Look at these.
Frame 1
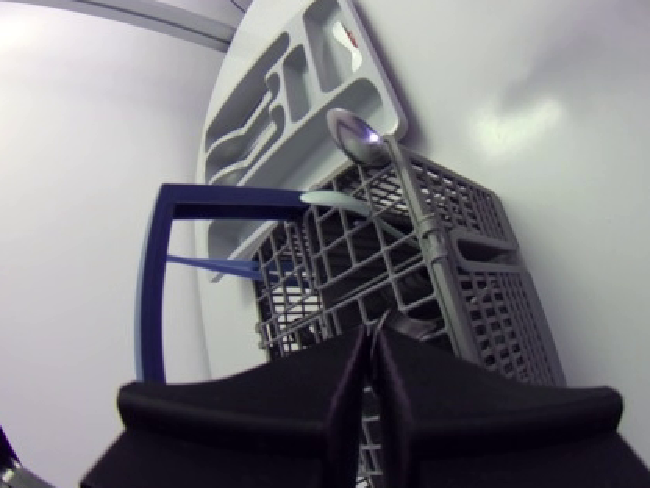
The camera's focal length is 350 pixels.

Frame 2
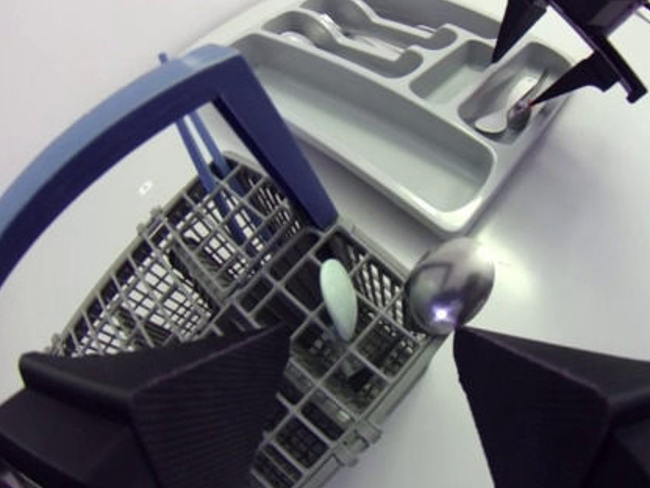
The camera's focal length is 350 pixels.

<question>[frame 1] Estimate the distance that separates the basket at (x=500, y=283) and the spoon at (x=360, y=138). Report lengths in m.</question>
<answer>0.105 metres.</answer>
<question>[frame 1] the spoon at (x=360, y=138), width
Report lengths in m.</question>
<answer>0.018 metres.</answer>
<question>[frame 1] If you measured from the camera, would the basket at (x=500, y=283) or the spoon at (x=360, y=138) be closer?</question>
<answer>The spoon.</answer>
